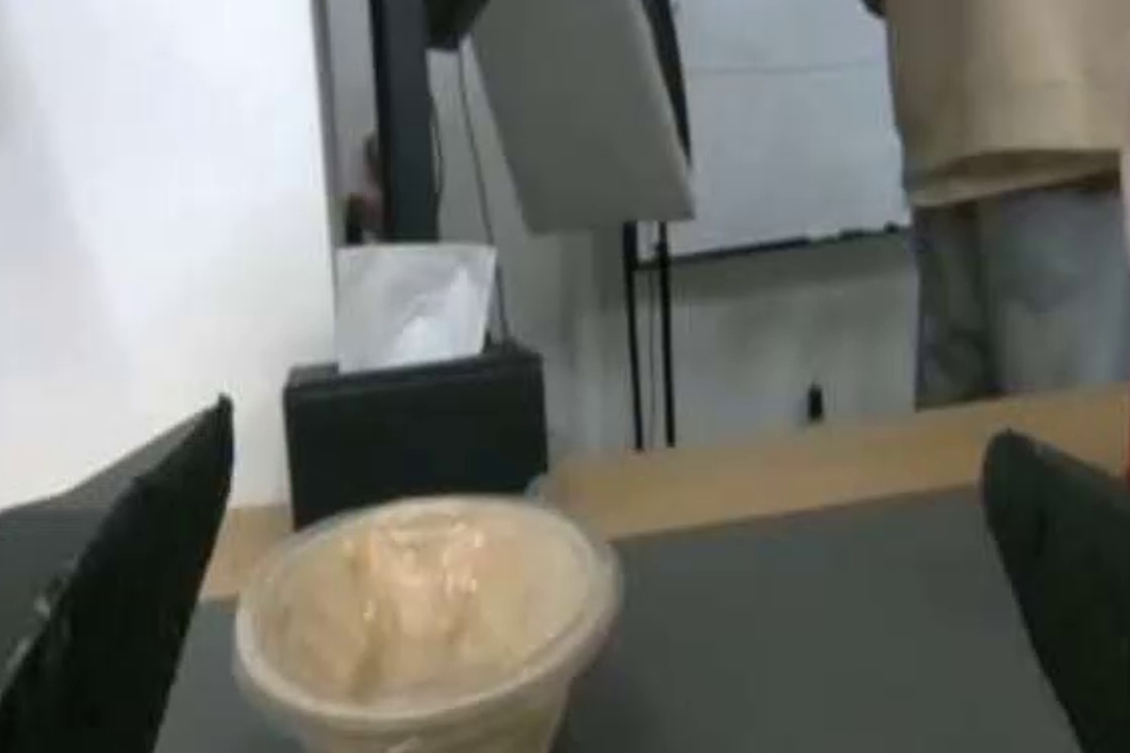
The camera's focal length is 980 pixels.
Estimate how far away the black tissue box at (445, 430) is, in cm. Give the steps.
Physical size ≈ 19.9 cm
Endpoints: (287, 448), (545, 419)
Size in the image = √((545 − 287)² + (448 − 419)²) = 260 px
Depth = focal length × physical size / size in the image = 980 × 19.9 / 260 = 75.0 cm
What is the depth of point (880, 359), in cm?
329.6
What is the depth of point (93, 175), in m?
0.851
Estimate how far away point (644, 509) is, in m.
0.765
